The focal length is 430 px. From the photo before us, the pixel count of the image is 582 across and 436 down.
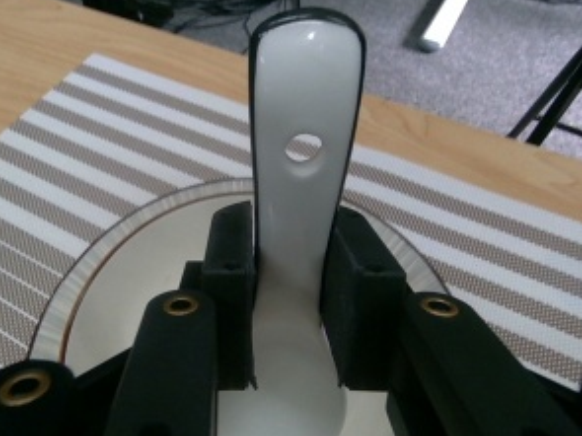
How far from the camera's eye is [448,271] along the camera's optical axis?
0.23m

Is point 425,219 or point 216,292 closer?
point 216,292

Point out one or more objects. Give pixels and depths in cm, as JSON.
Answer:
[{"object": "white spoon", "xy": [306, 172], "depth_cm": 8.6}]

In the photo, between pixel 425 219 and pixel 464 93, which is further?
pixel 464 93

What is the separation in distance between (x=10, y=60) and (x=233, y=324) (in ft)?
1.16

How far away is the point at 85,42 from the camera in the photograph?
33.3cm

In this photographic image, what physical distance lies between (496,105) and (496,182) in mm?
1030

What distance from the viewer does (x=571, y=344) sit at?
0.22 meters

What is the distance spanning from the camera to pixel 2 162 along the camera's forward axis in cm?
25.9

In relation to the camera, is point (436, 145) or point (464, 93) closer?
point (436, 145)

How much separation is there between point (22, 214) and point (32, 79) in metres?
0.13

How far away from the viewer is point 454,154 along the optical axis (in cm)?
28.1

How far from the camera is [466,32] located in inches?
53.26

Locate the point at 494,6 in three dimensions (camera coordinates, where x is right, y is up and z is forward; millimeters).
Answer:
(635, 667, 1431)

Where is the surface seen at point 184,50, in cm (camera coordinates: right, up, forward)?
(-8.4, 13.2, 33.1)

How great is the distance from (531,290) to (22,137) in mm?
319

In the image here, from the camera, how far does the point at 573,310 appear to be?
226mm

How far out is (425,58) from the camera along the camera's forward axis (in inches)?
50.28
